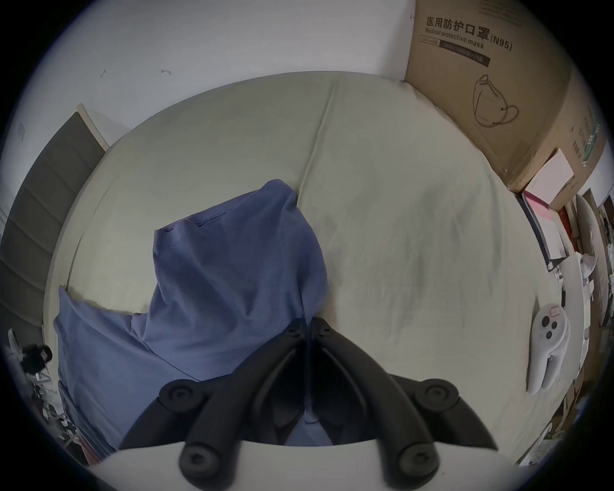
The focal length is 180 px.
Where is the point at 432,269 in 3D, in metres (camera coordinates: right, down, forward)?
(0.113, 0.021, 0.138)

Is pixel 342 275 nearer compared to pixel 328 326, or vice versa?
pixel 328 326

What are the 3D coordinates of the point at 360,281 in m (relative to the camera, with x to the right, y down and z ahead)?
(0.042, 0.028, 0.138)

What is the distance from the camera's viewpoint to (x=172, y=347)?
0.12m

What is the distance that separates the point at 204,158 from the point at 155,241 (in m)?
0.15

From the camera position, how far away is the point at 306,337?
8.5 cm

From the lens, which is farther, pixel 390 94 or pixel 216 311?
pixel 390 94

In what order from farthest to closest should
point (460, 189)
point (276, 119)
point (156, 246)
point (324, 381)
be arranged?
point (276, 119) > point (460, 189) > point (156, 246) > point (324, 381)

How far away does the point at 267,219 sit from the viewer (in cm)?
16.1

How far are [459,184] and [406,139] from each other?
105 mm

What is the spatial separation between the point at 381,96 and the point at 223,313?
50.4cm

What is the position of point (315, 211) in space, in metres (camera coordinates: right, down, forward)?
(0.008, -0.032, 0.168)

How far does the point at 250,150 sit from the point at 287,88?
0.29 m

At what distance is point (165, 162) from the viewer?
0.24m

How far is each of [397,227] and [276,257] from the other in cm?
11.4

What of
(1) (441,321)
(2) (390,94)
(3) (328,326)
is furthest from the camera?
(2) (390,94)

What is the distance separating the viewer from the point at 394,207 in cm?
16.7

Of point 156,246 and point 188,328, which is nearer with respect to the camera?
point 188,328

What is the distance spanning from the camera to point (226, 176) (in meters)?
0.20

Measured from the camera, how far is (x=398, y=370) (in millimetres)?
106

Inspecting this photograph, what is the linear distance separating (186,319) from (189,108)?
1.975ft

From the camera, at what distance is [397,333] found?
0.390ft

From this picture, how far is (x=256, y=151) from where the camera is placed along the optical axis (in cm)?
21.7
